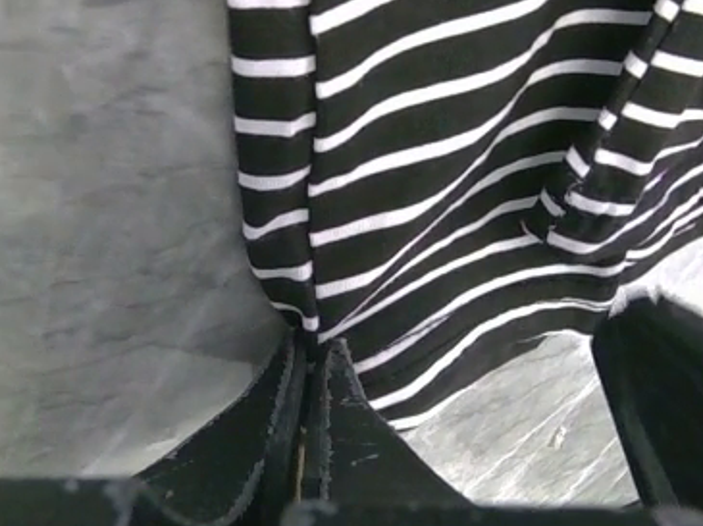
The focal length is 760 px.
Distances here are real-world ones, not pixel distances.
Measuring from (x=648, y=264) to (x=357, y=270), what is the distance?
105mm

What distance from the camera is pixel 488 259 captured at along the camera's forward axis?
0.166 m

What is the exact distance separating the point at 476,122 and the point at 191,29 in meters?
0.053

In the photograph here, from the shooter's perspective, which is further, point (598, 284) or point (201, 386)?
point (598, 284)

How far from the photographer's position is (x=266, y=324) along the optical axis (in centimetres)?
14.5

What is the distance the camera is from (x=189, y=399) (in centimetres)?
14.5

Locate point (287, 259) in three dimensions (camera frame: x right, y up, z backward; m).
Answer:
(-0.011, 0.001, -0.129)

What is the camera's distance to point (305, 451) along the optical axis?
0.091 metres

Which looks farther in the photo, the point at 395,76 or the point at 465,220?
the point at 465,220

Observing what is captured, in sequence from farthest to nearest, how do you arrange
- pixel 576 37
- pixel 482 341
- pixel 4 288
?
pixel 482 341, pixel 576 37, pixel 4 288

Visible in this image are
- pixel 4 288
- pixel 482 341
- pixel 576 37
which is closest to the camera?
pixel 4 288

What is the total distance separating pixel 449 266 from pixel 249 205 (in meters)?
0.055

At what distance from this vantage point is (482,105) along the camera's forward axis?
0.131m

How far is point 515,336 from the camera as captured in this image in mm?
187

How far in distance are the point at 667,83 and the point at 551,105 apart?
21mm

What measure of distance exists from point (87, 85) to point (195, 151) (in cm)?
2.0

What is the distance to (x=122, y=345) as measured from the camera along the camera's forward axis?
0.419 ft

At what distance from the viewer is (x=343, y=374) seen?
0.119 metres

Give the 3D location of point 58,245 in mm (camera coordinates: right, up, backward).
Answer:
(-43, 3, -110)

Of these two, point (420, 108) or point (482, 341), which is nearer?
point (420, 108)

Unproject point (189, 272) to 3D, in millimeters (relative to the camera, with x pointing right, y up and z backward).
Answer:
(-27, -2, -127)

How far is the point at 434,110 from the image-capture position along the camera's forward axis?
126mm
